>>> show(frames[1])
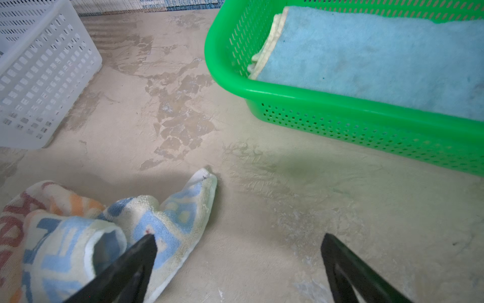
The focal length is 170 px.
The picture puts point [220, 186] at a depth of 20.9cm.
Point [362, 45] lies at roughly 19.6cm from the camera.
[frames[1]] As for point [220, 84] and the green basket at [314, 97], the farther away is point [220, 84].
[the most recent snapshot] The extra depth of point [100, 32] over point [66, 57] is 12.5cm.
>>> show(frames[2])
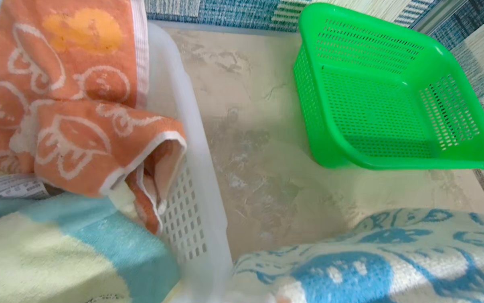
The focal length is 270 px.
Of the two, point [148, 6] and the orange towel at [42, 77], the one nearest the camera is the orange towel at [42, 77].
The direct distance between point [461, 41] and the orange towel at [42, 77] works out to 77.6cm.
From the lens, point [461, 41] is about 56.6cm away.
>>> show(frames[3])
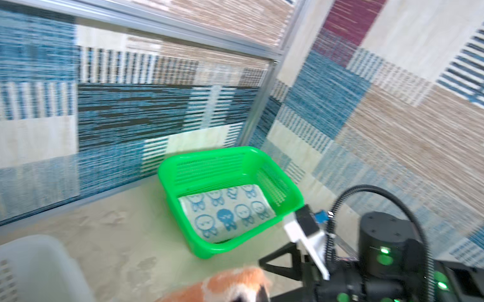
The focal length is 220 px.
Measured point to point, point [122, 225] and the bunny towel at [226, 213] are 23.8cm apart.
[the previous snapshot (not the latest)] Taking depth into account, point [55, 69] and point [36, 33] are 2.6cm apart.
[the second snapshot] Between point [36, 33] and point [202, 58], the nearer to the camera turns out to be point [36, 33].
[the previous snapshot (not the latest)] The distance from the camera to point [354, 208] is 39.6cm.
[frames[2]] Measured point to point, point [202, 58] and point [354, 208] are 31.3cm apart.
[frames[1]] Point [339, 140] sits 20.9cm from the camera.
